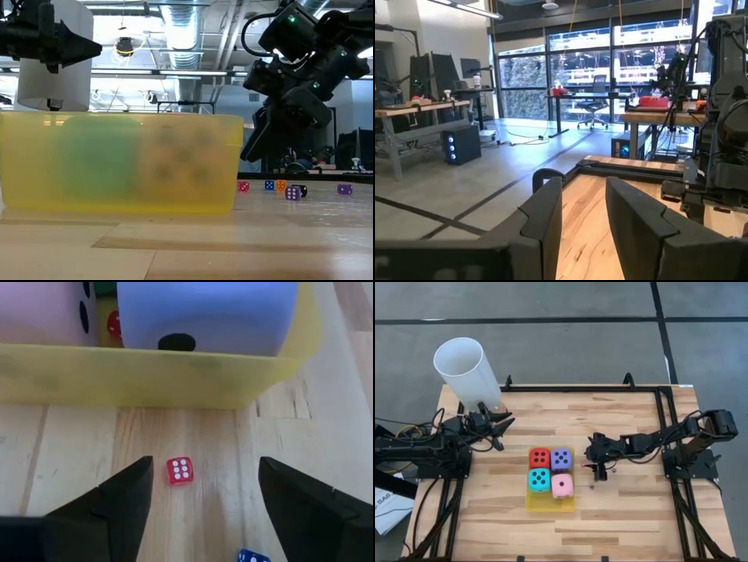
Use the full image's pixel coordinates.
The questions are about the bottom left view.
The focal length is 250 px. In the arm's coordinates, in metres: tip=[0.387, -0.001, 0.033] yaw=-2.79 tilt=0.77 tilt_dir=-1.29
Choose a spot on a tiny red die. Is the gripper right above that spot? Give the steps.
Tiny red die: at (180, 471)
Where the gripper would land: (196, 483)
Gap right in the image ≈ -0.010 m
Gap up in the image ≈ 0.005 m
Image right, in the arm's axes = (cos(yaw), sin(yaw)) = (cos(-2.79), sin(-2.79)) = (-0.939, -0.344)
Image up, in the arm's axes = (-sin(yaw), cos(yaw)) = (0.344, -0.939)
Move = gap right × image right + gap up × image up = -0.010 × (-0.939, -0.344) + 0.005 × (0.344, -0.939) = (0.011, -0.001) m
Goal = tip + move = (0.387, -0.001) + (0.011, -0.001) = (0.398, -0.002) m
Distance to move = √(0.011² + (-0.001)²) = 0.011 m
Lined up (within 0.02 m)? 0.011 < 0.02, so yes
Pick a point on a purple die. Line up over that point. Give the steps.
Purple die: at (206, 314)
Where the gripper would land: (196, 483)
Gap right in the image ≈ -0.004 m
Gap up in the image ≈ 0.053 m
Image right, in the arm's axes = (cos(yaw), sin(yaw)) = (cos(-2.79), sin(-2.79)) = (-0.939, -0.344)
Image up, in the arm's axes = (-sin(yaw), cos(yaw)) = (0.344, -0.939)
Move = gap right × image right + gap up × image up = -0.004 × (-0.939, -0.344) + 0.053 × (0.344, -0.939) = (0.022, -0.048) m
Goal = tip + move = (0.387, -0.001) + (0.022, -0.048) = (0.409, -0.049) m
Distance to move = √(0.022² + (-0.048)²) = 0.053 m
Lined up before the move (within 0.02 m)? 0.053 ≥ 0.02, so no
